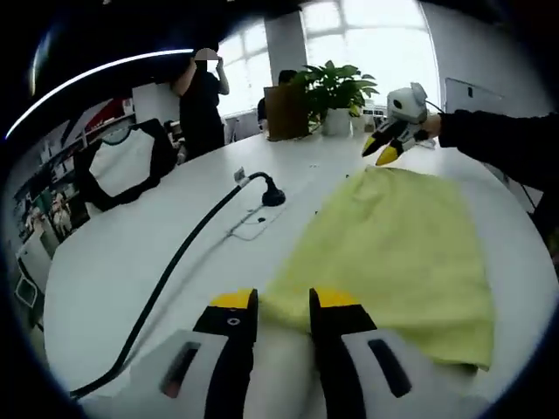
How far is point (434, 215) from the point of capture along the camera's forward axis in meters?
0.190

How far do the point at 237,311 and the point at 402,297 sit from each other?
12.1 cm

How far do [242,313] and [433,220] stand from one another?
24.0 centimetres

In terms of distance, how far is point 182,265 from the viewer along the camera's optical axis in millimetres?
185

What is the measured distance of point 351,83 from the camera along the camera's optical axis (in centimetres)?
60.9

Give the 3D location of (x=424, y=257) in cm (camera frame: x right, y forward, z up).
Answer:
(13.7, 13.9, -4.9)

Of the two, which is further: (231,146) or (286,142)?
(231,146)

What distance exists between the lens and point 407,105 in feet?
0.842

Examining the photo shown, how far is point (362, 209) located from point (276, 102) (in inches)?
26.65

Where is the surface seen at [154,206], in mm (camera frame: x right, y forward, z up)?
(-304, 346, 2)

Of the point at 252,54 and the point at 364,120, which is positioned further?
the point at 252,54

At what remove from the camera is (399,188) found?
0.254 meters

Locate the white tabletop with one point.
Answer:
(131, 253)

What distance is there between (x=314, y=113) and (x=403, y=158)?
1.561ft

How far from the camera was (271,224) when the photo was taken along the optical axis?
0.783ft

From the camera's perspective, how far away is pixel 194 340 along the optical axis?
0.175 ft

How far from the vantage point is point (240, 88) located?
281.2 centimetres

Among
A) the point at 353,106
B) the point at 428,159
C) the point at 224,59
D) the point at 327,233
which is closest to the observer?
the point at 327,233
